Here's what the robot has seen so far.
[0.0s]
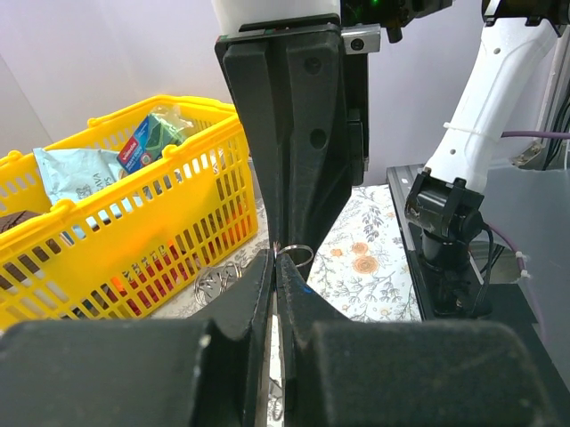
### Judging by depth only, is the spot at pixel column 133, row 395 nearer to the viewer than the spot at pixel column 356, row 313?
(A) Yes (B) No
A

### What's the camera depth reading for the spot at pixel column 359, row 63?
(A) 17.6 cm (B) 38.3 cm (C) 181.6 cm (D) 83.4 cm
A

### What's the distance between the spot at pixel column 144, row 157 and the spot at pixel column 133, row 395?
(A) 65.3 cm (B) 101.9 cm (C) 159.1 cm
A

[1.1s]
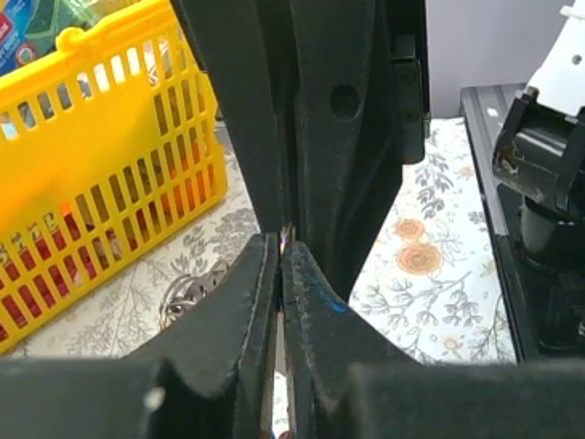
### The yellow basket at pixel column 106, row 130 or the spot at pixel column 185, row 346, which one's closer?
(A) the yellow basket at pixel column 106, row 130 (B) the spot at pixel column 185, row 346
B

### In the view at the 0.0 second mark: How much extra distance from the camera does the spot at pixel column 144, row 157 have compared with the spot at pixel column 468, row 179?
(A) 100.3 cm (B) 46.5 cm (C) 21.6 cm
C

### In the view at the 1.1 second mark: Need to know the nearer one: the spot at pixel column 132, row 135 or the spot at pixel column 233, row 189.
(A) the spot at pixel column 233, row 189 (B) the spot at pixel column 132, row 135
B

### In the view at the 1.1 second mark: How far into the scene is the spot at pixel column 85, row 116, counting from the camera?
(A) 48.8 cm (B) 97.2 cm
A

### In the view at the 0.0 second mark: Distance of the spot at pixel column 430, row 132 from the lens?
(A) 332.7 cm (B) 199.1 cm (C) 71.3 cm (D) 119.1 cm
C

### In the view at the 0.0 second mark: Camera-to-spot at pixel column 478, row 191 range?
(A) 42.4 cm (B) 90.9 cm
A

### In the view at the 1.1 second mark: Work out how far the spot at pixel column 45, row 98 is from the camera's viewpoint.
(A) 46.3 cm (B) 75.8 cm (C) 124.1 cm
A

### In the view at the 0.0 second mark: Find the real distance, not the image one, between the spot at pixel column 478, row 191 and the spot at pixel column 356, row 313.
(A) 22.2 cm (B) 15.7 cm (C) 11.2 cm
A

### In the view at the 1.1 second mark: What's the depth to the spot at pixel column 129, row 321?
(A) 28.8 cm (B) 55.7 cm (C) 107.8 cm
B

